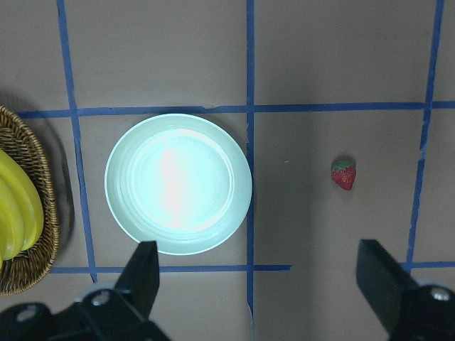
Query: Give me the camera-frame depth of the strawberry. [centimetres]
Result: 43.9 cm.
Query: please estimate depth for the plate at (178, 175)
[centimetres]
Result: 46.3 cm.
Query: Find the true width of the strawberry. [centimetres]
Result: 3.1 cm.
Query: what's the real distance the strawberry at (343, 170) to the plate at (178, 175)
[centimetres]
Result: 22.4 cm.
